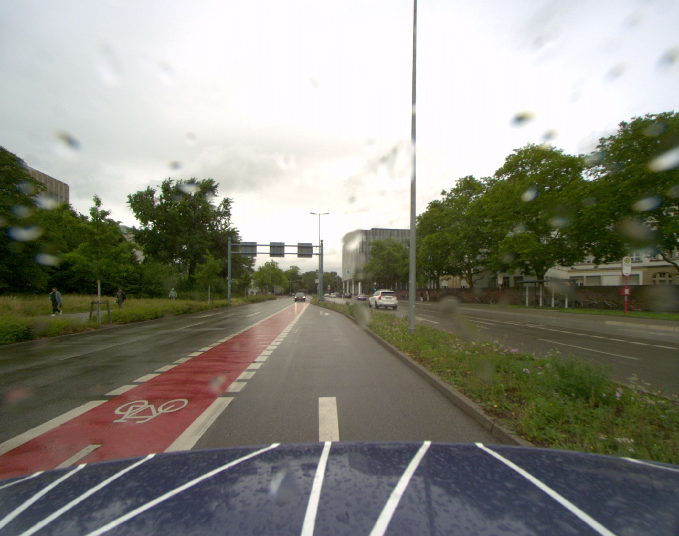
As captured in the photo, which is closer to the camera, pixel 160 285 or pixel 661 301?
pixel 661 301

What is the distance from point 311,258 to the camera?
35.6 metres

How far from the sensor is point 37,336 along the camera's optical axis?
943cm

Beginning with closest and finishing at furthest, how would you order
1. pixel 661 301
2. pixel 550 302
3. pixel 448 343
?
pixel 448 343, pixel 661 301, pixel 550 302

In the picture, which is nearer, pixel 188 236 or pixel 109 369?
pixel 109 369

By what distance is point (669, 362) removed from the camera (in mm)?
7406

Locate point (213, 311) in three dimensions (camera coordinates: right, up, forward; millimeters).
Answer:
(-11085, -3832, 25172)

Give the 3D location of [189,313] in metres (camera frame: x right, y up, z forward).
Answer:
(-11.10, -3.32, 21.03)

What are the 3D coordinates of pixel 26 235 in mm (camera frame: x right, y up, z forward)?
(-21063, 2156, 19274)

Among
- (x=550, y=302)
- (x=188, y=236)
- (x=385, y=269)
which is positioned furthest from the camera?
(x=385, y=269)

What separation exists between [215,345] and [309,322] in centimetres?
677

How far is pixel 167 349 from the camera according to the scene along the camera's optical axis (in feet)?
28.5

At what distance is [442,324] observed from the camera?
1532 centimetres

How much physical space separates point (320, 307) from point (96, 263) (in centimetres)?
1841

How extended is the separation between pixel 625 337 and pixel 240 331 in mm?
15749

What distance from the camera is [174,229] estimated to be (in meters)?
40.3

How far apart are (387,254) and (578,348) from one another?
6359 centimetres

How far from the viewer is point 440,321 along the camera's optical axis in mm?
16467

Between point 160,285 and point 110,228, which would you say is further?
point 160,285

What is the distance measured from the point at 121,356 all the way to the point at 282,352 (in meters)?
4.42

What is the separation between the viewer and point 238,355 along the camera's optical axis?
780cm

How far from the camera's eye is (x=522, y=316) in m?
22.1

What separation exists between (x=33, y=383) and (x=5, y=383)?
0.60 m
